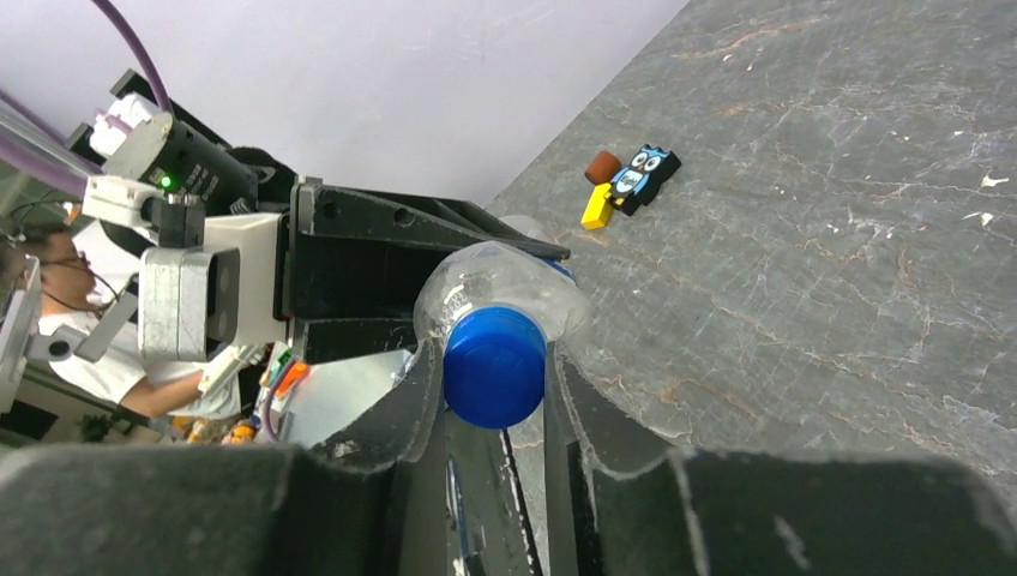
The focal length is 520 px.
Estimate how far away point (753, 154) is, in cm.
42.5
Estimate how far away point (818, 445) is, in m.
0.267
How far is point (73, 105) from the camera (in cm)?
67.1
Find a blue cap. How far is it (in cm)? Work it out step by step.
Pixel: (495, 353)
Opposite edges: (491, 427), (498, 307)
Apparent size = √((498 − 491)² + (427 − 307)²) = 120 px
Physical size ≈ 3.1 cm
Depth = focal length × physical size ÷ apparent size = 520 × 3.1 ÷ 120 = 13.4 cm
